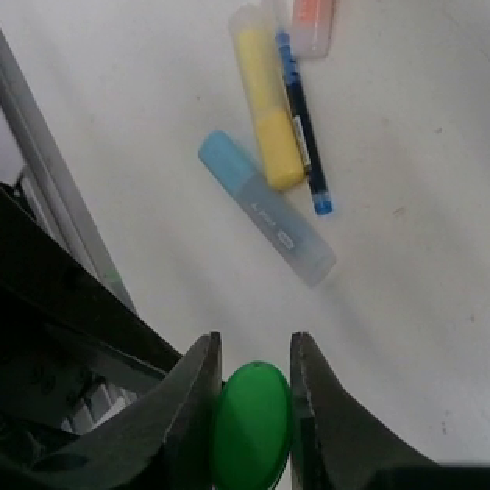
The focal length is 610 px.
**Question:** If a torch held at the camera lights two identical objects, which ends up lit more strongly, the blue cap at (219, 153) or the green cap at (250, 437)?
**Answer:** the green cap

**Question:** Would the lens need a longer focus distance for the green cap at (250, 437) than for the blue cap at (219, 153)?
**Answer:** no

